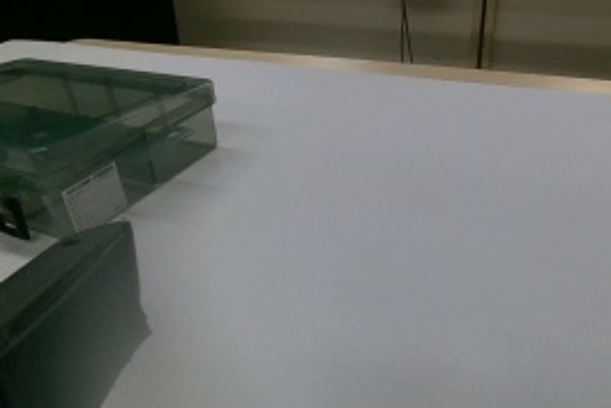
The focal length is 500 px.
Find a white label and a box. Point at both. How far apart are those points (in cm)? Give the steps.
White label: pixel (93, 197), depth: about 26.4 cm
Box: pixel (100, 141), depth: about 26.4 cm
Offset across the image: about 2.9 cm
Depth offset = 26.4 - 26.4 = 0.0 cm
Total distance = sqrt(offset across the image^2 + depth offset^2) = sqrt(2.9^2 + 0.0^2) = 2.9 cm
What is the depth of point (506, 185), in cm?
28.7
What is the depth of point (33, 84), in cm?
39.9
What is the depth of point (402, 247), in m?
0.24
